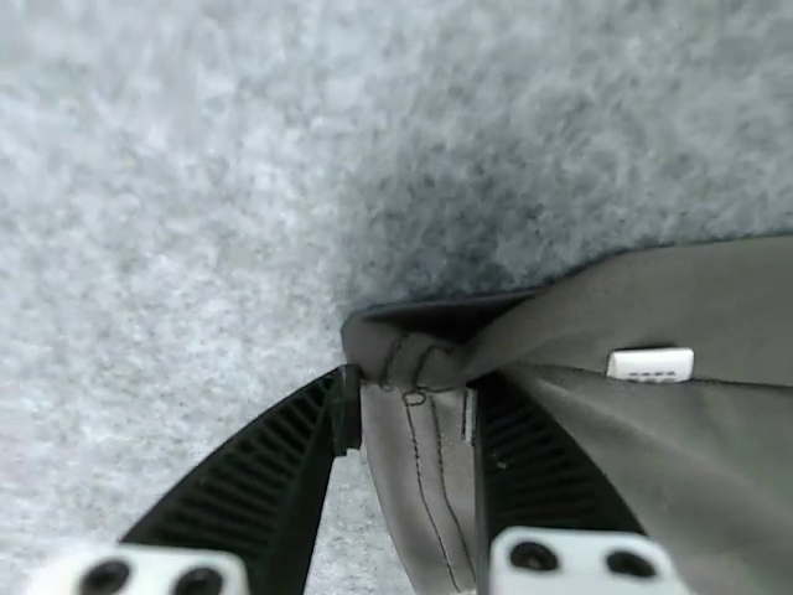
What depth would a depth sensor at the camera report for the small white label?
Answer: 119 mm.
Give the true size of the small white label along its longest axis.
Answer: 18 mm.
